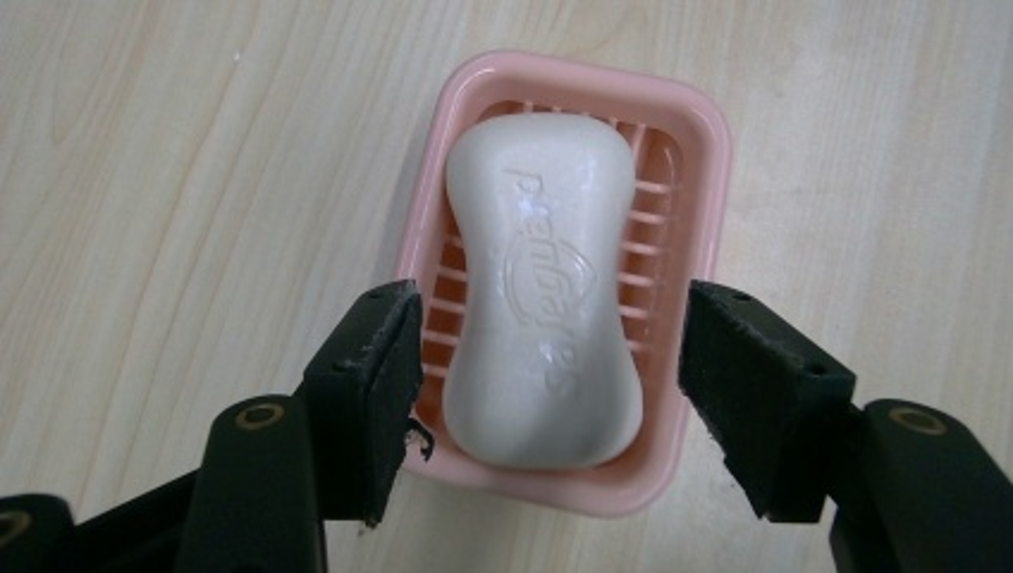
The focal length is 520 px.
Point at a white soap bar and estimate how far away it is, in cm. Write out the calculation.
Position in the image: (543, 297)
Endpoints: (542, 115), (542, 469)
Size in the image = 469 − 115 = 354 px
Physical size ≈ 8.9 cm
Distance = focal length × physical size ÷ size in the image = 520 × 8.9 ÷ 354 = 13.1 cm
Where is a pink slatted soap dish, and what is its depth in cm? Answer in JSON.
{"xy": [703, 153], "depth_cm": 14.5}
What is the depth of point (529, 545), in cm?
16.3
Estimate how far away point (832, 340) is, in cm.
16.9
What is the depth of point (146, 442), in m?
0.17
